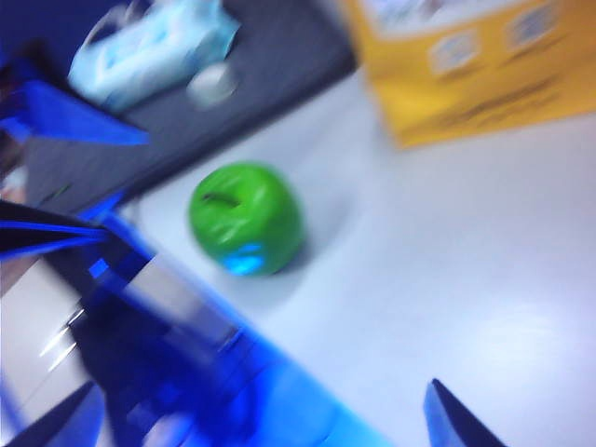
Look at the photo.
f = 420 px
closer to camera: point <178, 357> or the apple at <246, 219>? Use a full sentence. -> Of point <178, 357> and the apple at <246, 219>, nearest the camera position is the apple at <246, 219>.
closer to camera: the bag at <475, 65> or point <85, 163>? Use a full sentence. -> Of the bag at <475, 65> and point <85, 163>, nearest the camera position is the bag at <475, 65>.
closer to camera: point <161, 420> or point <168, 268>? Use a full sentence. -> Of point <161, 420> and point <168, 268>, nearest the camera position is point <161, 420>.
closer to camera: point <468, 176> or point <285, 97>? Use a full sentence. -> Of point <468, 176> and point <285, 97>, nearest the camera position is point <468, 176>.
Compute the depth of point <296, 320> in camera coordinates. Roughly is fine. Use a full sentence. -> From the lens, point <296, 320> is about 289 millimetres away.
What's the straight distance from the bag at <475, 65> over to the apple at <246, 219>? Roughly is fine. Use a full sentence. -> The Euclidean distance from the bag at <475, 65> to the apple at <246, 219> measures 165 millimetres.
